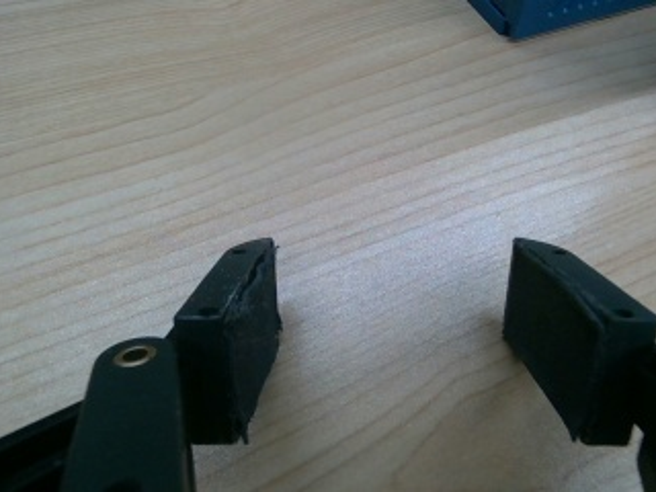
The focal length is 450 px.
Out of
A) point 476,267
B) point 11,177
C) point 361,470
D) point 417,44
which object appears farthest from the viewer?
point 417,44

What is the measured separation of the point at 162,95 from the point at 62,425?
0.399ft

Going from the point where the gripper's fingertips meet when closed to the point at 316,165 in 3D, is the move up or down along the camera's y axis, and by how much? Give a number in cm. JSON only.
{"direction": "up", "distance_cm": 3.2}

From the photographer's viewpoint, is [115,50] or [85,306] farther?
[115,50]

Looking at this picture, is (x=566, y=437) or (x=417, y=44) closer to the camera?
(x=566, y=437)

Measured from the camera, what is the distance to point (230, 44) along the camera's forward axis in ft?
0.55

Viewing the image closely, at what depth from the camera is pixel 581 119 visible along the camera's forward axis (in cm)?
13.9

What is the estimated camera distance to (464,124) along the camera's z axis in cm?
14.1

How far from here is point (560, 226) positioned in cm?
12.0

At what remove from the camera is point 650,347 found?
0.197 feet

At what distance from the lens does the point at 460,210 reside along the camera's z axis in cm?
12.4

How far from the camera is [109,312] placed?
11.4 cm

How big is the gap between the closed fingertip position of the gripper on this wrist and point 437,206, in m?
0.03

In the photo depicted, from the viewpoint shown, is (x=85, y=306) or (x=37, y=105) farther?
(x=37, y=105)

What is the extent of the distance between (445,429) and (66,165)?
133 millimetres

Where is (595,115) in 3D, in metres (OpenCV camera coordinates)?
(0.087, -0.042, 0.140)

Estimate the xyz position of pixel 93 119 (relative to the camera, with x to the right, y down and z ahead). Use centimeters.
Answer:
(-7.7, -4.2, 15.0)

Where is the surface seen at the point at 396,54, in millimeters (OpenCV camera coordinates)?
(25, -69, 160)

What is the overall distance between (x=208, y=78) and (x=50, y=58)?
0.06 meters

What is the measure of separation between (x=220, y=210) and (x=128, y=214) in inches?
1.04

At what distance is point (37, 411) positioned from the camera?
10.2cm

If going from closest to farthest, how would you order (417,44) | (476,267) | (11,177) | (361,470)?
(361,470) < (476,267) < (11,177) < (417,44)

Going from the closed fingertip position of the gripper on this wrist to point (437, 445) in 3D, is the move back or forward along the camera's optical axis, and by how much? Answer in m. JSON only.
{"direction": "back", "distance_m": 0.019}

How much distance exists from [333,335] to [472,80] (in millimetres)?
102

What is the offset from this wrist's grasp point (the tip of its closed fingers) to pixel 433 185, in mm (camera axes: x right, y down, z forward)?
(16, -25, 16)

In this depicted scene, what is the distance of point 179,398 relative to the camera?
56mm

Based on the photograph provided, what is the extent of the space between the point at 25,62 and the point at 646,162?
8.50 inches
